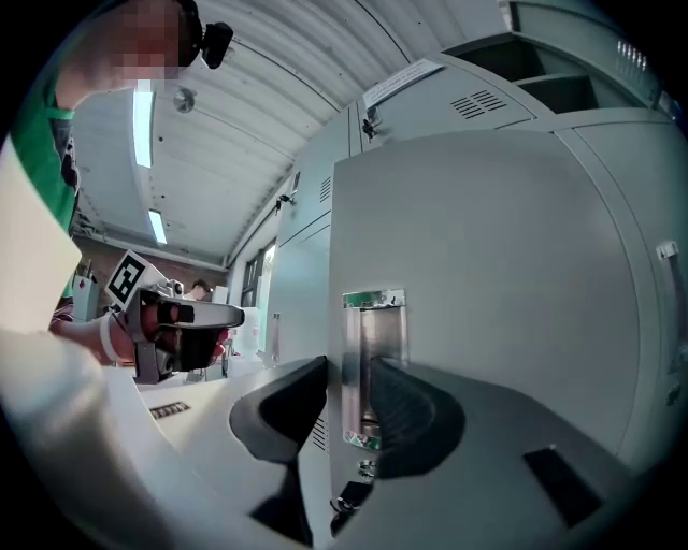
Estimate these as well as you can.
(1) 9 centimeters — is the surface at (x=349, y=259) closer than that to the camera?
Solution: No
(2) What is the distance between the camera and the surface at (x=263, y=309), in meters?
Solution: Roughly 2.50 meters from the viewpoint.
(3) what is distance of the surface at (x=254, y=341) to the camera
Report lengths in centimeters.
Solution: Its depth is about 137 centimeters.
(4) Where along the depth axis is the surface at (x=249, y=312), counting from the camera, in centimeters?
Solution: Estimated at 140 centimeters.
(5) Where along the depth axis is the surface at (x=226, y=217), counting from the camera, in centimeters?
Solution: Around 238 centimeters.
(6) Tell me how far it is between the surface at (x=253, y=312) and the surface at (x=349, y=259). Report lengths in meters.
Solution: Approximately 1.63 meters.
